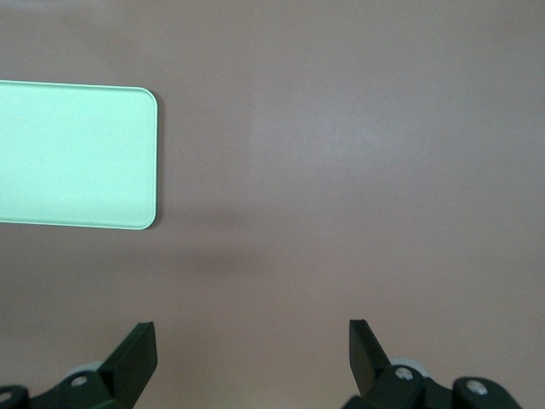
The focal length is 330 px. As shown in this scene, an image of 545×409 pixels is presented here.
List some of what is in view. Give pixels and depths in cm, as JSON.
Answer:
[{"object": "light green rectangular tray", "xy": [77, 153], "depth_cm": 62.2}]

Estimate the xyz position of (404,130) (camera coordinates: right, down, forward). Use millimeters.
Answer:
(242, -139, 608)

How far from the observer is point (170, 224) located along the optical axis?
63.6cm

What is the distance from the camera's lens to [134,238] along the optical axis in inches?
25.20

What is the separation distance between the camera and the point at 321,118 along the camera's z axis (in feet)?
1.999

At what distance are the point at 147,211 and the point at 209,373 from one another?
35.0 centimetres

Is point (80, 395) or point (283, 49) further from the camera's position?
point (283, 49)

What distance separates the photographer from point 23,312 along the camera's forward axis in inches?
25.99

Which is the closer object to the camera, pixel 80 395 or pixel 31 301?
pixel 80 395

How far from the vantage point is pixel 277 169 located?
62.1 centimetres

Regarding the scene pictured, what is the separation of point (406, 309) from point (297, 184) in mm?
327

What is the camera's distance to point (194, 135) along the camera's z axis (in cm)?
61.7

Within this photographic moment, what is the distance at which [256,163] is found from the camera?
620 mm

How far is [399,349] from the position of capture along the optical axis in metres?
0.654

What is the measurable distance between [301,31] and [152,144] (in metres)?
0.342

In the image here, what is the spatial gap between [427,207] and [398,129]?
0.513 ft

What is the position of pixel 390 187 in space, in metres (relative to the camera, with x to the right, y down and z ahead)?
(0.218, -0.034, 0.620)

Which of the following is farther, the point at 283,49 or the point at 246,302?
the point at 246,302
